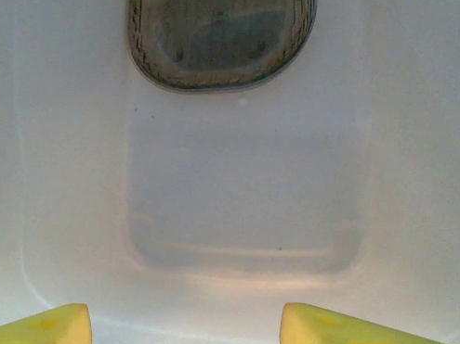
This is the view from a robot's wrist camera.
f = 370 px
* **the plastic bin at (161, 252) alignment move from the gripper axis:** left by 1.7 cm, down by 10.6 cm
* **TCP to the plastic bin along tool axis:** 17.3 cm
